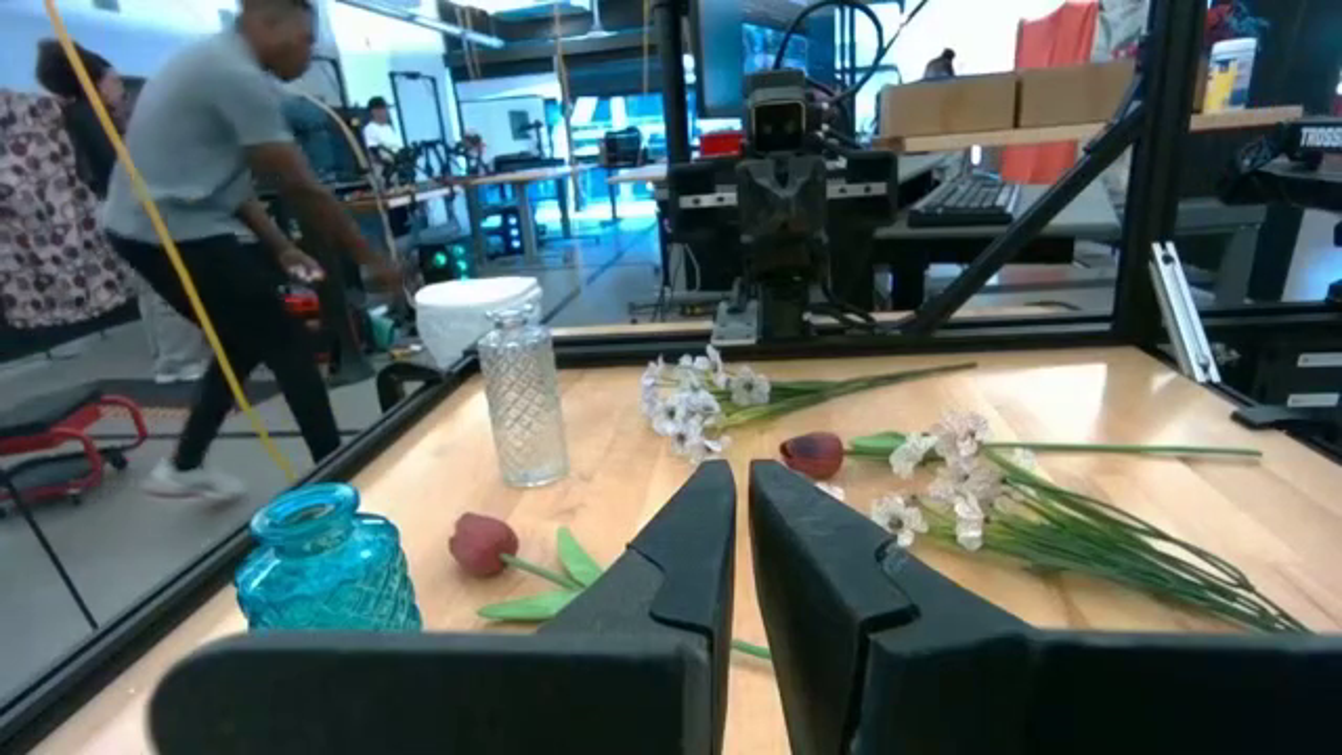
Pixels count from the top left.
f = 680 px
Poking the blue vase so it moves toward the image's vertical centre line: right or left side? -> left
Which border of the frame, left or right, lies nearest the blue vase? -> left
